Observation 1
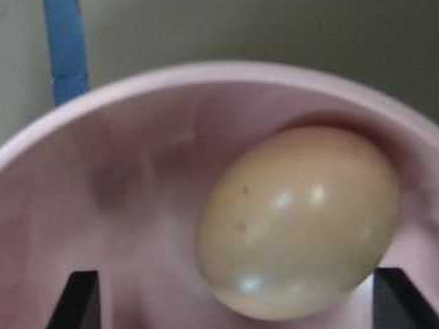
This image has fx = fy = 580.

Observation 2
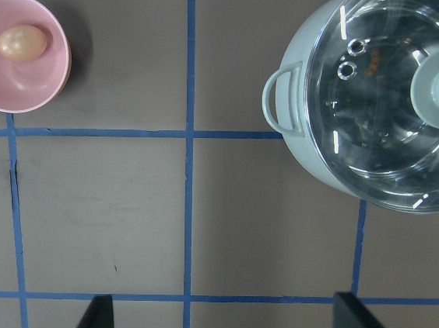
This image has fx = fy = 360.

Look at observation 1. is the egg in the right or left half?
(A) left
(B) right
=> B
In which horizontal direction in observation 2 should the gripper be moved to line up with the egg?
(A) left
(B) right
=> A
